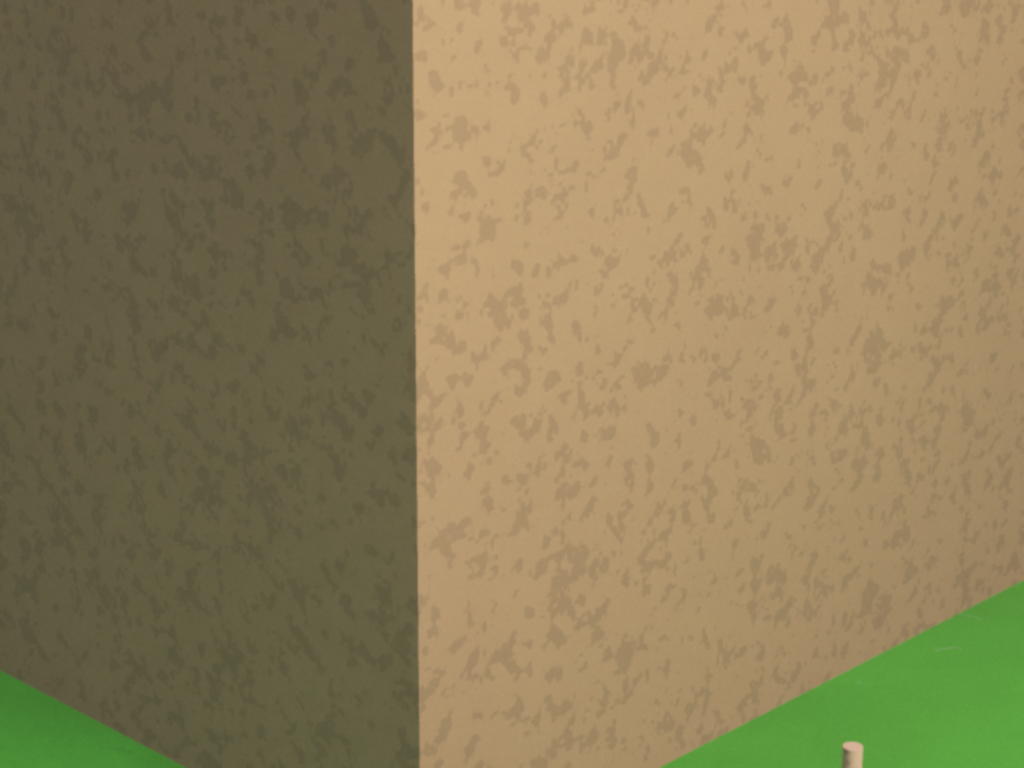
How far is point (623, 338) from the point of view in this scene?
0.36m

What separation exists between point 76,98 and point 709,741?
0.565 feet

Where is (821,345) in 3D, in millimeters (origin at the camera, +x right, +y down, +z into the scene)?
(61, -8, 407)

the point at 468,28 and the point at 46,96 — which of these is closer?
the point at 468,28

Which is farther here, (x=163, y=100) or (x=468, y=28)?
(x=163, y=100)

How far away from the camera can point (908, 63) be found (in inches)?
16.13

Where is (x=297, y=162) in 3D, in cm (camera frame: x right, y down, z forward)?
(-3.5, -3.6, 33.6)

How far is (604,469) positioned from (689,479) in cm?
2.5

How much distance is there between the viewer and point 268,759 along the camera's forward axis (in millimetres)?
376

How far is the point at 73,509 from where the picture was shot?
15.93 inches

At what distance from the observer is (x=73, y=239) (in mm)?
385

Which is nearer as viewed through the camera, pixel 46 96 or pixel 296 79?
pixel 296 79

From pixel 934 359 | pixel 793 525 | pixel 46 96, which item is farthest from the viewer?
pixel 934 359

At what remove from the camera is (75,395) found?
1.298 ft

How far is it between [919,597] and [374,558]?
0.16 metres

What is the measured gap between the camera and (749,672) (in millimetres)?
412

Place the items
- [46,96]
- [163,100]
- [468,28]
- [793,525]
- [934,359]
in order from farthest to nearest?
[934,359] > [793,525] > [46,96] > [163,100] > [468,28]

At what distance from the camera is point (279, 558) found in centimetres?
36.1

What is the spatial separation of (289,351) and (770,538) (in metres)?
0.11

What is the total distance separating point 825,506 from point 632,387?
72 millimetres

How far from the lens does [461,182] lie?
0.33 meters

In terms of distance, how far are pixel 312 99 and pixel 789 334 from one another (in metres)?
0.12

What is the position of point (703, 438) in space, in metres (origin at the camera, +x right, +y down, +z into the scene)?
(0.036, 0.010, 0.385)
